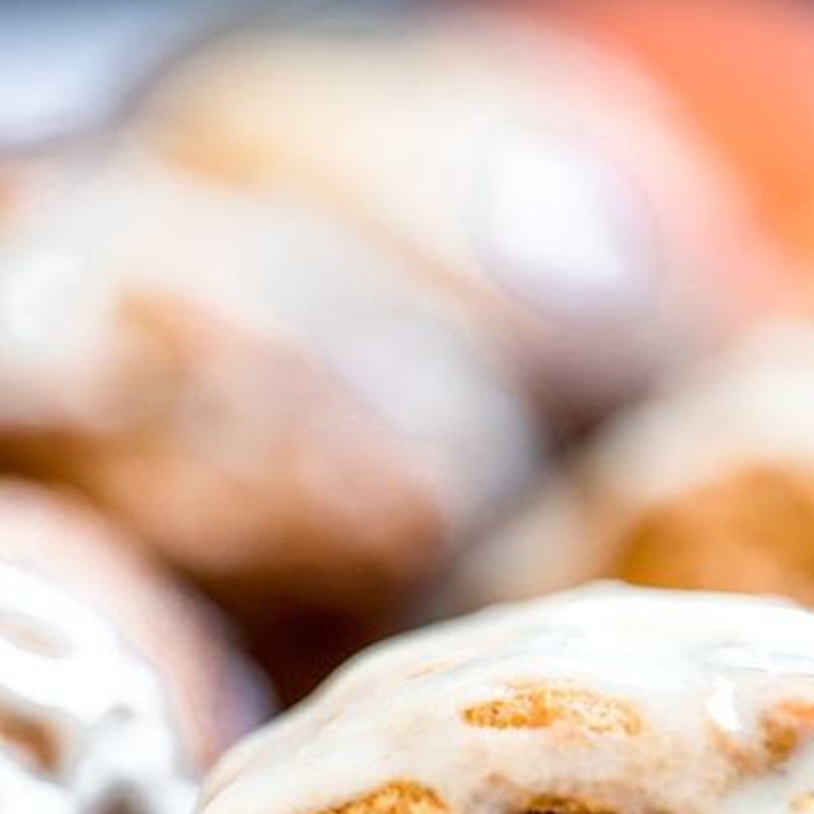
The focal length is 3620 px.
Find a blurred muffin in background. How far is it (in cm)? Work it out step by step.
Pixel: (486, 181)
Edges: (201, 47), (754, 302)
Size in pixels = √((754 − 201)² + (302 − 47)²) = 609 px
Physical size ≈ 7.4 cm
Distance = focal length × physical size ÷ size in pixels = 3620 × 7.4 ÷ 609 = 44.0 cm
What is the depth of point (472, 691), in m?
0.23
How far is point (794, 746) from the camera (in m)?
0.22
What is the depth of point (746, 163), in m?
0.50
